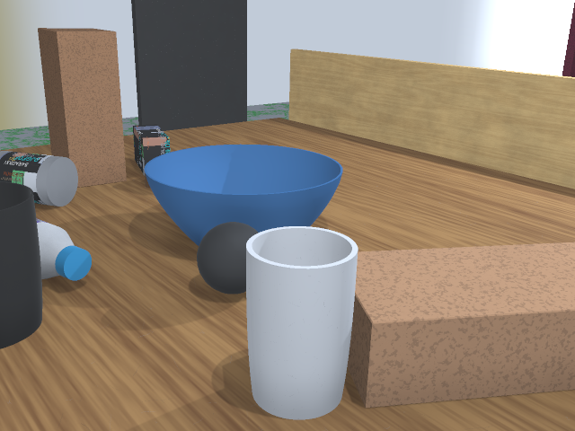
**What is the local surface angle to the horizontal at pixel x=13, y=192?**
Approx. 90 degrees.

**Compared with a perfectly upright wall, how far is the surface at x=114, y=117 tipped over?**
Approx. 0 degrees.

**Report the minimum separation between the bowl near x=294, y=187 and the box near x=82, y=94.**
Approx. 17.9 centimeters.

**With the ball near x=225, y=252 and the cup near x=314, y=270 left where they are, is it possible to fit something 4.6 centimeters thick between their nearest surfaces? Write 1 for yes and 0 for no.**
1

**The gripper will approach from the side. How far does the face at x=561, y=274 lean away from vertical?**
Approx. 90 degrees.

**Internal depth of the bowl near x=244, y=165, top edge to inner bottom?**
Approx. 8.2 centimeters.

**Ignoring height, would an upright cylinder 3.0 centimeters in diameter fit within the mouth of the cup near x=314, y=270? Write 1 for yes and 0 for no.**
1

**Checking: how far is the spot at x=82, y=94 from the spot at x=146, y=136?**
Approx. 12.2 centimeters.

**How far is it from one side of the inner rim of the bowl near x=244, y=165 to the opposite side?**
Approx. 21.6 centimeters.

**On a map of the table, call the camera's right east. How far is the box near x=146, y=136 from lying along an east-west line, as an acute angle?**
Approx. 69 degrees.

